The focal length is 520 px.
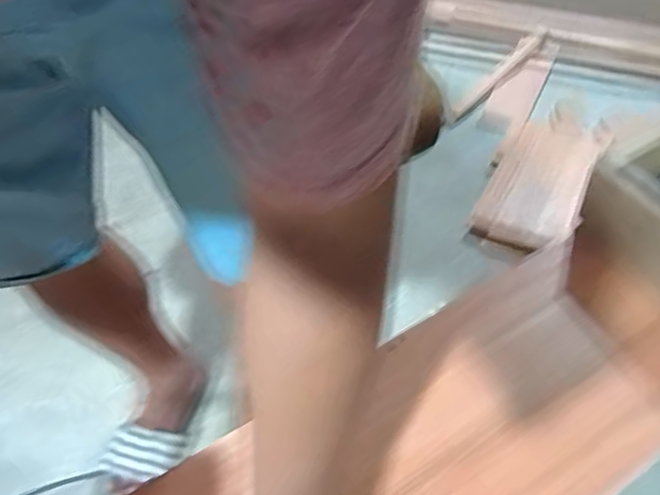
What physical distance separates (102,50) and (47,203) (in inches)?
7.70

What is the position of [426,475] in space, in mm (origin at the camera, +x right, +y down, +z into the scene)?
(91, 213, 477)

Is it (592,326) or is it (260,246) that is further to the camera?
(592,326)

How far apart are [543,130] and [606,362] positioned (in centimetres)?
96.7

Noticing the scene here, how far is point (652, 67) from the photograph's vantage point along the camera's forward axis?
4.650ft

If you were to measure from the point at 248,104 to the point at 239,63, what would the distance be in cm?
1.7

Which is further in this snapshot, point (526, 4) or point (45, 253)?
point (526, 4)

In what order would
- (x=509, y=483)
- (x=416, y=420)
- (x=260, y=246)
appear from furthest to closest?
(x=416, y=420) → (x=509, y=483) → (x=260, y=246)

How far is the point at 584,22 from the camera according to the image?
161.1cm

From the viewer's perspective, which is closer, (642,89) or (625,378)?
(625,378)

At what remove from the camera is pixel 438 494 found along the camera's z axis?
467 millimetres

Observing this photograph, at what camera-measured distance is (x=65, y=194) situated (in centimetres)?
57.5

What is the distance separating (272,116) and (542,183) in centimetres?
109.0

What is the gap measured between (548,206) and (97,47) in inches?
37.23

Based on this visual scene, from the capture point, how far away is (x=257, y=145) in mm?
226

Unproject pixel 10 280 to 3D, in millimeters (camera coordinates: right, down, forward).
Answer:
(-326, 35, 611)

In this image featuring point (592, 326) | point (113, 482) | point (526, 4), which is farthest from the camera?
point (526, 4)

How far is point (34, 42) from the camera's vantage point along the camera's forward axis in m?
0.425

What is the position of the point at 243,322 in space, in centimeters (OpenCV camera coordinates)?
(-4.8, 4.4, 31.9)

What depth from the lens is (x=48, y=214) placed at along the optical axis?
0.578 metres

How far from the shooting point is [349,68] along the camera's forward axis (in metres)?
0.193

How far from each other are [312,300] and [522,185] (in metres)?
1.022

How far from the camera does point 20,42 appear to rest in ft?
1.383
